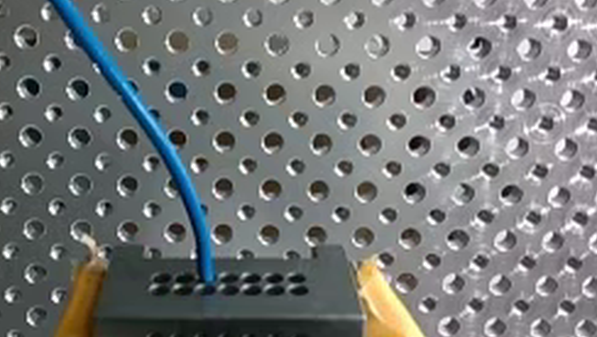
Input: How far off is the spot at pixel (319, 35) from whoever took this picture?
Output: 298 mm
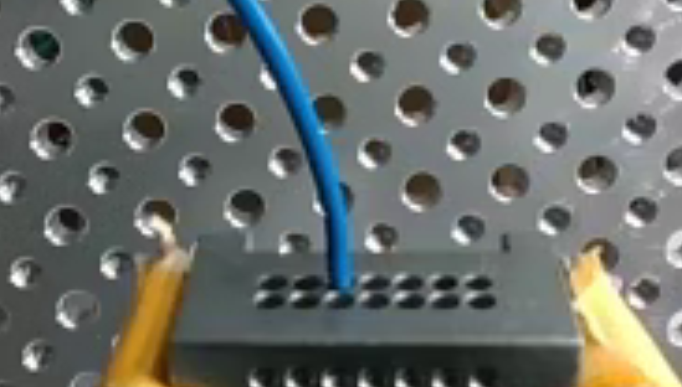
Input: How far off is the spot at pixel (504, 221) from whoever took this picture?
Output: 257 mm
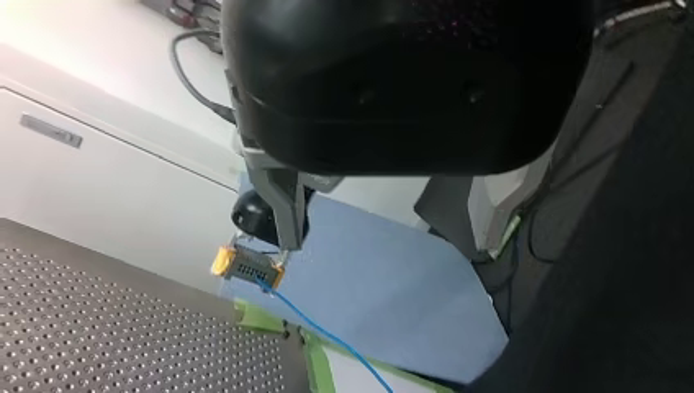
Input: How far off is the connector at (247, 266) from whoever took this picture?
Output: 463 mm
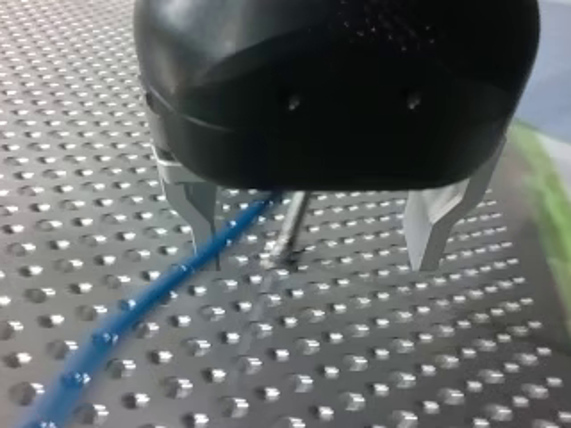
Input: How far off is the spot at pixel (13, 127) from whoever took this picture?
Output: 295 mm
